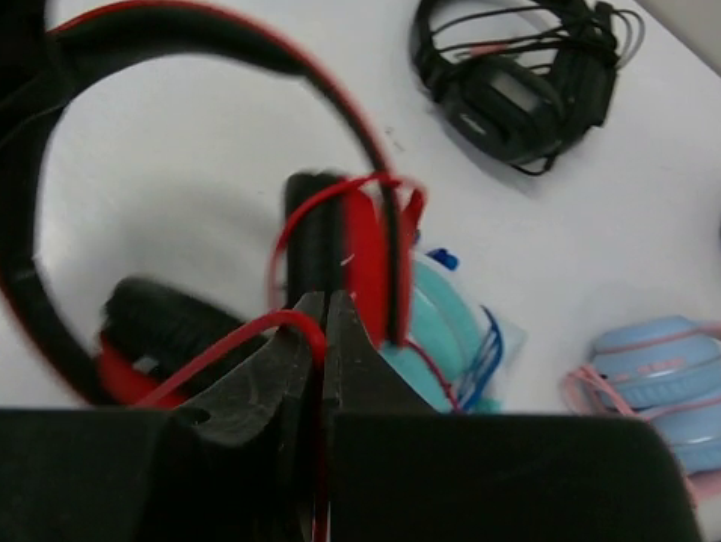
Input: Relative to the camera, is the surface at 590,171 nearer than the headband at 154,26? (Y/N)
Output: N
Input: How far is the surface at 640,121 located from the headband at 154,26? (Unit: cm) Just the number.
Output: 46.9
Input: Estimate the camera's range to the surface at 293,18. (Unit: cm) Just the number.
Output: 44.9
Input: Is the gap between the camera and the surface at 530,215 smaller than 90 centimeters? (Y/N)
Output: Y
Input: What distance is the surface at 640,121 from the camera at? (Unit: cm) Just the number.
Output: 54.1
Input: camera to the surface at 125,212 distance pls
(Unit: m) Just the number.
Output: 0.379
